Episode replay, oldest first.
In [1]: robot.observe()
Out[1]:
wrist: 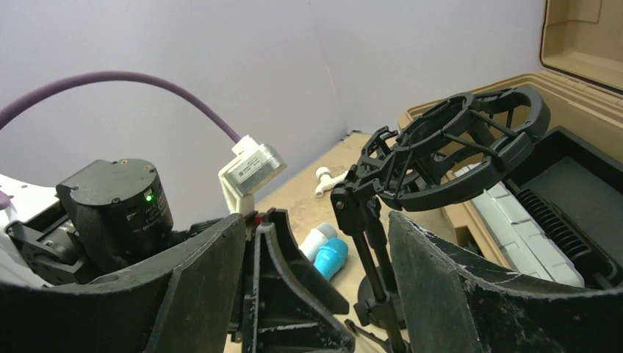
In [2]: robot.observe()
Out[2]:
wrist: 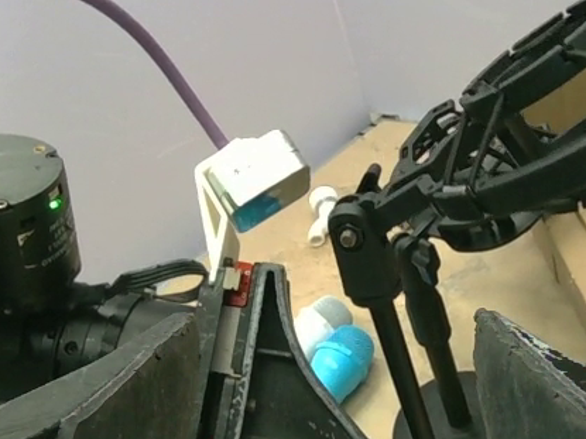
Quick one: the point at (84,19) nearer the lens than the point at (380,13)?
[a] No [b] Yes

[b]

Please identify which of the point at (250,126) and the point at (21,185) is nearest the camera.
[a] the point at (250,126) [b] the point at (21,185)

[b]

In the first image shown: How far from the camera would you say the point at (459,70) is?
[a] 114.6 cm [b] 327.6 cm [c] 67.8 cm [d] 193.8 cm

[c]

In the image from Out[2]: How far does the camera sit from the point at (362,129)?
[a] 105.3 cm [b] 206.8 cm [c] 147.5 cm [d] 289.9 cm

[a]

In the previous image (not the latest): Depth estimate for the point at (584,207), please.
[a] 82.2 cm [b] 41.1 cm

[b]

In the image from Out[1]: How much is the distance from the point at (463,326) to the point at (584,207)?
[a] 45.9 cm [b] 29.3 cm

[a]

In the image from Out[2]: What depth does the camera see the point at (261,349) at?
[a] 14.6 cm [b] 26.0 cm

[b]

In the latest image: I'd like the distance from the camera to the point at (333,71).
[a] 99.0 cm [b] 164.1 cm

[a]

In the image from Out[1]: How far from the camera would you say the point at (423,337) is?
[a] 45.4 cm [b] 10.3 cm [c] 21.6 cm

[b]

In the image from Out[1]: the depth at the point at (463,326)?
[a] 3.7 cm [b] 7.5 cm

[b]

